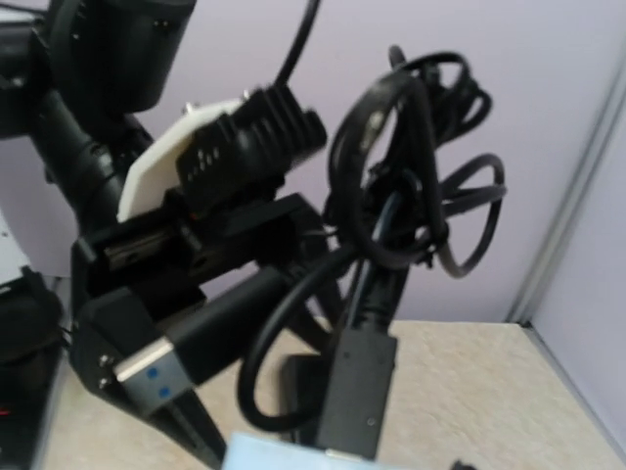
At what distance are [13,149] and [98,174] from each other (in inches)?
17.80

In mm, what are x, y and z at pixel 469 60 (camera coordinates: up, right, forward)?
(234, 215, 631)

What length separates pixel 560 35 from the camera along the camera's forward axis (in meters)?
0.636

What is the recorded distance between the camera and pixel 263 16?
551mm

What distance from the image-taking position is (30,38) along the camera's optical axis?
243 mm

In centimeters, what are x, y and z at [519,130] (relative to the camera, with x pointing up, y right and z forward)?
(15.5, 31.4, 70.0)

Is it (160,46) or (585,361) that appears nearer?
(160,46)

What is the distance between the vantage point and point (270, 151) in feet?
0.477

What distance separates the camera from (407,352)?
0.704 m

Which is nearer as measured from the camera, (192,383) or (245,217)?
(192,383)

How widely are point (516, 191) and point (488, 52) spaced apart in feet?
0.765

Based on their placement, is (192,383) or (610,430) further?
(610,430)

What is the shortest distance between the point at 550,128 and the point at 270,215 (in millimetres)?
636

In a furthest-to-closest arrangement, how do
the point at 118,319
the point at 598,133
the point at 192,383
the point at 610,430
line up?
the point at 598,133
the point at 610,430
the point at 118,319
the point at 192,383

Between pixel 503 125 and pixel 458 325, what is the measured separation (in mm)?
324

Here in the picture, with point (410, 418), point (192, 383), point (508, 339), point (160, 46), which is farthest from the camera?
point (508, 339)

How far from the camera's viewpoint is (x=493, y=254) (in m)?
0.808

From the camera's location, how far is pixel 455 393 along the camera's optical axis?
0.645 meters

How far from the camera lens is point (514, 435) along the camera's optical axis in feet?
1.948

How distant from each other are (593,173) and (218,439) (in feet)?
2.504

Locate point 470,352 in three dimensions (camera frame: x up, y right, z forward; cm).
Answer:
(-17.8, 24.9, 73.3)

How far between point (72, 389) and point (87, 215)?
1.234 ft

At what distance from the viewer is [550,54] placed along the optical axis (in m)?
0.648
